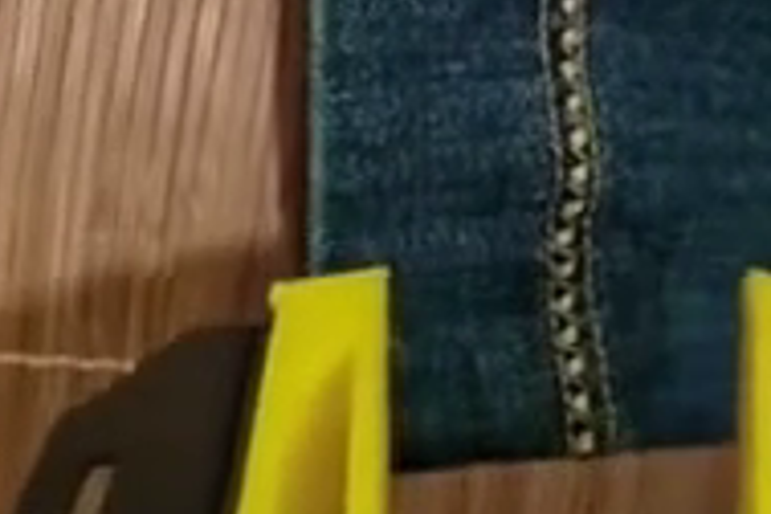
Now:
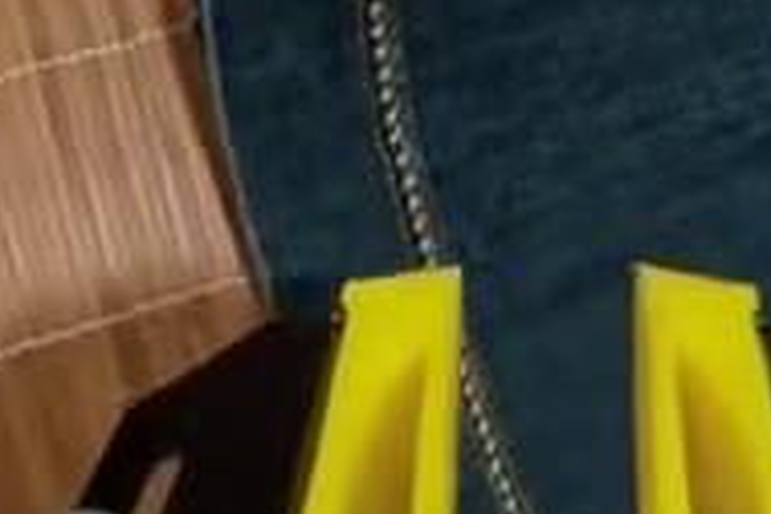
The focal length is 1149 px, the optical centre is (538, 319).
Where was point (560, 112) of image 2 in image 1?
out of view
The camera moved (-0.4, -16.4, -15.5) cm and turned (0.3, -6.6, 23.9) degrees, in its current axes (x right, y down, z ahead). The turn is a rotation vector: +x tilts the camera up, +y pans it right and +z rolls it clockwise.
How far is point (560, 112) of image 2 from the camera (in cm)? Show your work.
Same point in image 1: out of view, so can't triangulate
Estimated depth ≈ 34.7 cm
